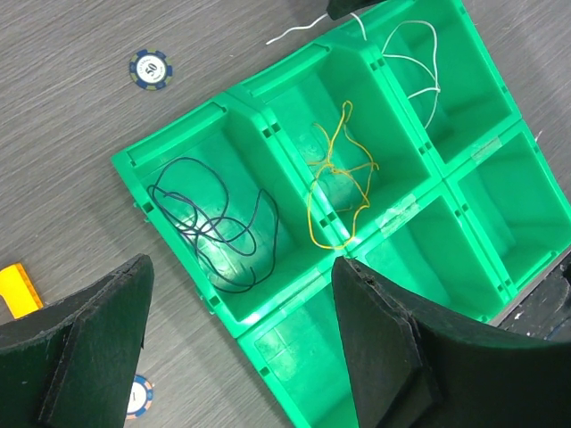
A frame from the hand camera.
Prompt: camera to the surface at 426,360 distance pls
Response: 7.7 centimeters, roughly.

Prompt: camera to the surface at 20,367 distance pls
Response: 5.8 centimeters, roughly.

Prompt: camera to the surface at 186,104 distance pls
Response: 37.4 centimeters, roughly.

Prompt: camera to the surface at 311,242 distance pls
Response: 36.2 centimeters, roughly.

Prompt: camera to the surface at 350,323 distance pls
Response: 12.8 centimeters, roughly.

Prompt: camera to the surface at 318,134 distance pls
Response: 41.4 centimeters, roughly.

